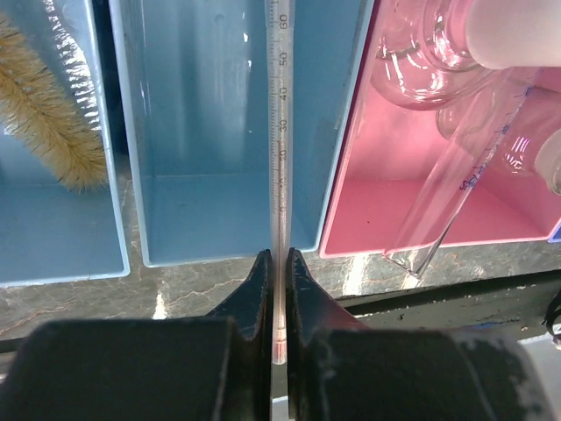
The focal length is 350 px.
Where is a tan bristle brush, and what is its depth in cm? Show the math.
Location: (39, 114)
Edges: (9, 132), (63, 89)
Size in the image = √((63 - 9)² + (132 - 89)²) = 69 px
Actual size ≈ 2.7 cm
Distance from the camera = focal length · actual size / size in the image = 350 · 2.7 / 69 = 13.7 cm
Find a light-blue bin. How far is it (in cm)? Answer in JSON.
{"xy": [191, 56], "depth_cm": 16.0}
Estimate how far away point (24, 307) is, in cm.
21.9
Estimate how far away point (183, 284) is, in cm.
24.4
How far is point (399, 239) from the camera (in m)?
0.163
